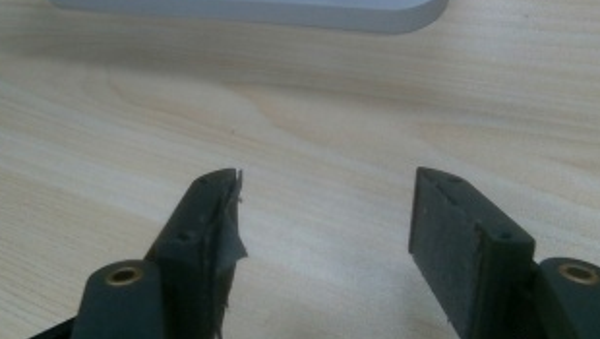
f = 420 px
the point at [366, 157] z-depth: 15.2 cm.
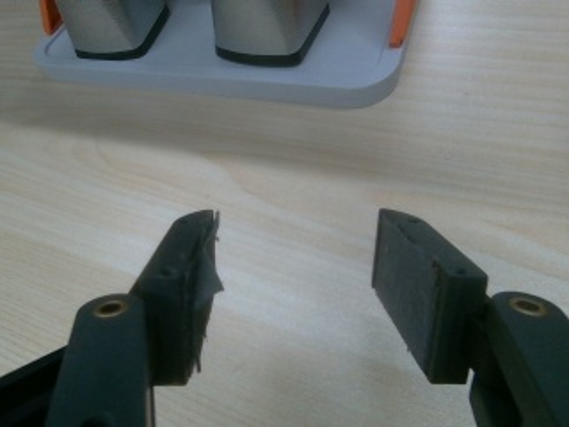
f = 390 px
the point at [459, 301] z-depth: 7.1 cm.
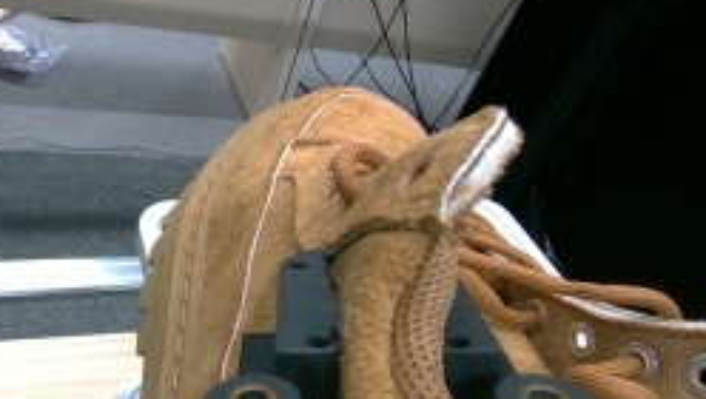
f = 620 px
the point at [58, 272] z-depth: 115.4 cm.
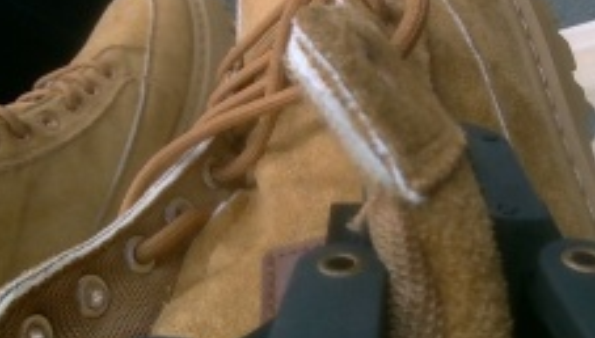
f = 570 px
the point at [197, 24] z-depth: 34.8 cm.
